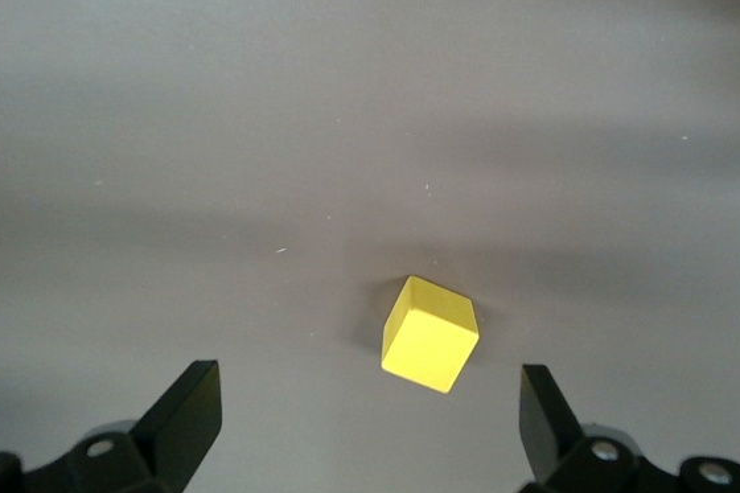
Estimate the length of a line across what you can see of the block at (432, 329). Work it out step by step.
Physical span ≈ 6.6 cm
Edge pixels: (412, 380), (449, 290)
Apparent span = √((449 - 412)² + (380 - 290)²) = 97 px
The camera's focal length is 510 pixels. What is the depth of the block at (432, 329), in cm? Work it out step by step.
Depth = focal length · physical span / apparent span = 510 · 6.6 / 97 = 34.7 cm
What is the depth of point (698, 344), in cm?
38.4
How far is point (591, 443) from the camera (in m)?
0.107
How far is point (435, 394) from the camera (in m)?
0.398
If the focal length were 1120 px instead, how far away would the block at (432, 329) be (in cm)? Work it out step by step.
Depth = focal length · physical span / apparent span = 1120 · 6.6 / 97 = 76.2 cm
